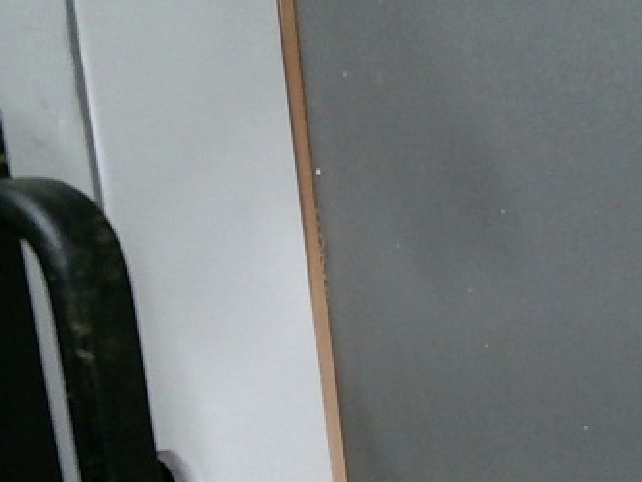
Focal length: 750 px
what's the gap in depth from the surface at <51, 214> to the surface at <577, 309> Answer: My estimate is 12.2 cm.
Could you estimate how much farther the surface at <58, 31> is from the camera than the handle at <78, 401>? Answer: Close to 4.5 cm.
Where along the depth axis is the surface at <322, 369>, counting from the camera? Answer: It's 27.9 cm away.
